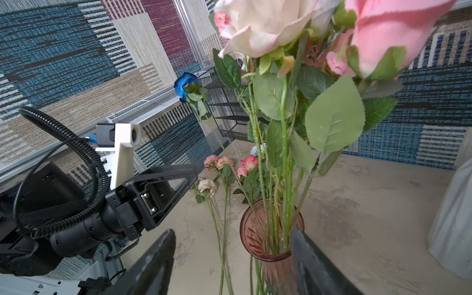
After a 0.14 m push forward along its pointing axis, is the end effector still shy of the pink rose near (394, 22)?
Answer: No.
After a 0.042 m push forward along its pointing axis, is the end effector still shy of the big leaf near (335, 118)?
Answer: Yes.
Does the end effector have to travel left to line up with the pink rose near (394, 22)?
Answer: No.
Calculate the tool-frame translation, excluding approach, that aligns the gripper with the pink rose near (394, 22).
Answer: Right 0.096 m, up 0.105 m.
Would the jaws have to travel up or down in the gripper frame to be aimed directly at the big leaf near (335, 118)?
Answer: Up.
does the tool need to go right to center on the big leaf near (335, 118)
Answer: Yes.
